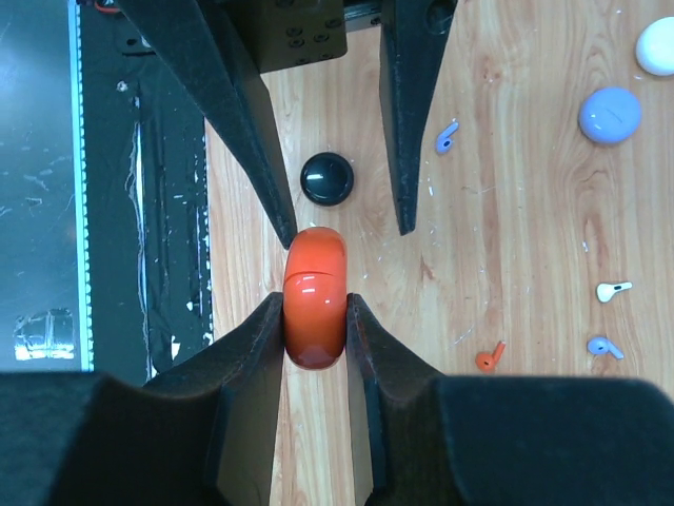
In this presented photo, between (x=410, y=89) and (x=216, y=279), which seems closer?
(x=410, y=89)

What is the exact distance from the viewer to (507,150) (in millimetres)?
382

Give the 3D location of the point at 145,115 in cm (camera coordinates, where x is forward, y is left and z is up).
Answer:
(39.2, 18.1, 13.0)

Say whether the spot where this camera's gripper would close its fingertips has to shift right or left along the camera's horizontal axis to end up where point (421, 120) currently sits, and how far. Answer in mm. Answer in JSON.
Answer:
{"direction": "right", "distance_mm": 35}

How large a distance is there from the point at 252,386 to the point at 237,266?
1.031ft

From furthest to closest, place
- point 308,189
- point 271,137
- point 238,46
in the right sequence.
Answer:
point 308,189, point 271,137, point 238,46

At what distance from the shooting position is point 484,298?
15.00 inches

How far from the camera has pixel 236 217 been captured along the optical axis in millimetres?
390

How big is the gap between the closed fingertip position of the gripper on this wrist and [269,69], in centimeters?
10.3

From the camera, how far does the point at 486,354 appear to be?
37.5 cm

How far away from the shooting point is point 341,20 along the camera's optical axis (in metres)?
0.146

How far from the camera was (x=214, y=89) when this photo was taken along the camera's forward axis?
0.120 m

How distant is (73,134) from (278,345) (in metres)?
0.388

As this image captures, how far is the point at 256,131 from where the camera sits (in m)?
0.132

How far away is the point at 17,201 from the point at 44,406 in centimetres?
46.4

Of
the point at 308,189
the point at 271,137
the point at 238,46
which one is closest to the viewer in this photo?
the point at 238,46

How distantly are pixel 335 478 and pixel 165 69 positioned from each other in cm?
42.2

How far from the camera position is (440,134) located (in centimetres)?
38.0

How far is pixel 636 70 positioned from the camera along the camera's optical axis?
1.244 feet

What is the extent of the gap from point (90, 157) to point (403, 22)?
380mm

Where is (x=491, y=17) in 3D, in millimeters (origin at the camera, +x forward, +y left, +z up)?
(385, -149, 221)

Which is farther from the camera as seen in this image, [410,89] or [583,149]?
[583,149]

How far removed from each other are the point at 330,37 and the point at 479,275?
284 mm

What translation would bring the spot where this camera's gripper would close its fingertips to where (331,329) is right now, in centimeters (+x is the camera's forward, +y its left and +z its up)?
(-2.5, -0.6, -0.4)

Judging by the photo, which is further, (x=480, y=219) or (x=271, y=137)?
(x=480, y=219)

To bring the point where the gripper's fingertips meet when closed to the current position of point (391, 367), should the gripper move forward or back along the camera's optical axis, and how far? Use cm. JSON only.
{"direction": "back", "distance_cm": 6.7}

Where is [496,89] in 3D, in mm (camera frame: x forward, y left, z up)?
(383, -153, 152)
